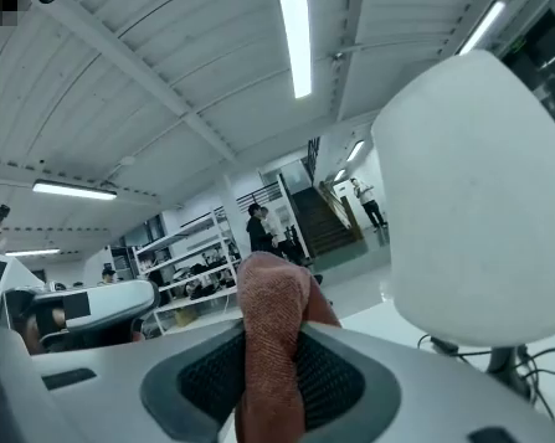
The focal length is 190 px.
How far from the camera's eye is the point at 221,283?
3248 mm

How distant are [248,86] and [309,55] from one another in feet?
3.014

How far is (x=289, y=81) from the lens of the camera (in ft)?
7.026

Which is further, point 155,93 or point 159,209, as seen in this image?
point 159,209

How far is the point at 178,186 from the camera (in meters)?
3.624

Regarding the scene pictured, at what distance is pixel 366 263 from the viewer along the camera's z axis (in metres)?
3.273

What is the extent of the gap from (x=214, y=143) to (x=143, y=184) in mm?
1688

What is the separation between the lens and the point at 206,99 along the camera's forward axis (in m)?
1.960

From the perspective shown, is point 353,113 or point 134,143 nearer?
point 134,143

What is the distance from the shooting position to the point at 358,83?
97.76 inches

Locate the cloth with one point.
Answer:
[271, 376]

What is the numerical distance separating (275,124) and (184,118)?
1.628m

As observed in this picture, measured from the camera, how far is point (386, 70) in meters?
2.269

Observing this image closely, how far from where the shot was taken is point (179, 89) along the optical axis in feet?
5.395

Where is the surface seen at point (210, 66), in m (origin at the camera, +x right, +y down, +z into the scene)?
(-0.670, -1.595, 1.539)

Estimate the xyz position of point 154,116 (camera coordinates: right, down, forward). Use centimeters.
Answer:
(-144.5, -126.7, 181.4)

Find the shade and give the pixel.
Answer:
(488, 204)

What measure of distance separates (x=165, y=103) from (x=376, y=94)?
11.251ft

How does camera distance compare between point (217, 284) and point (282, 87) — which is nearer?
point (282, 87)
